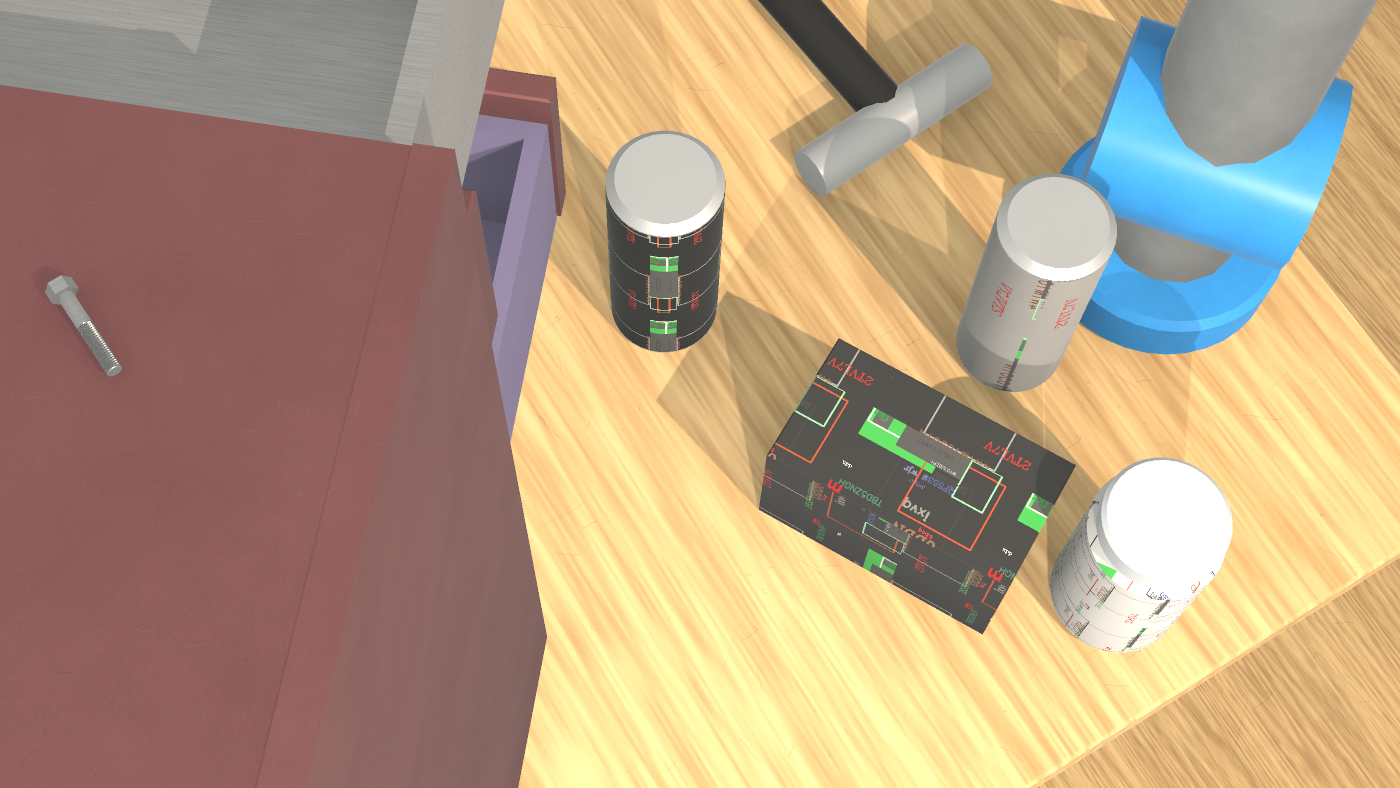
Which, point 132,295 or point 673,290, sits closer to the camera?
point 132,295

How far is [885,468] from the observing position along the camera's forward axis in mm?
877

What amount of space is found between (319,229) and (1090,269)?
451 mm

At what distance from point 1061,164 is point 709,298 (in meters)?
0.214

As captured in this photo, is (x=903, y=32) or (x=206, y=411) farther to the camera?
(x=903, y=32)

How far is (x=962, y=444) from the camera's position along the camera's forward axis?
88.2 centimetres

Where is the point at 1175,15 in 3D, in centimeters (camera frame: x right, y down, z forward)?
(44.4, -35.3, 183.5)

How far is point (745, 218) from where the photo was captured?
39.70 inches

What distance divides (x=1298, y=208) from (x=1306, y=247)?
927 mm

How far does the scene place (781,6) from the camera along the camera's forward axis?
1033 millimetres

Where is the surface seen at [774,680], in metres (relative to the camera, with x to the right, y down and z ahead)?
(0.035, 0.133, 0.916)

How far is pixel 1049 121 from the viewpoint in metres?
1.034

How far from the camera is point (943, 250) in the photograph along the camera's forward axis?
39.52 inches

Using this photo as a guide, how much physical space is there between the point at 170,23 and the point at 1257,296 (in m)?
0.553

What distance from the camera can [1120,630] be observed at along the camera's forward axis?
886mm

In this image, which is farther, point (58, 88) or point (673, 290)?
point (673, 290)

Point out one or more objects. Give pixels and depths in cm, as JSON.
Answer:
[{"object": "can", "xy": [1034, 280], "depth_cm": 85.9}, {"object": "hammer", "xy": [871, 94], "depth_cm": 101.0}]

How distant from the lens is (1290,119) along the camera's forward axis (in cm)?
83.5
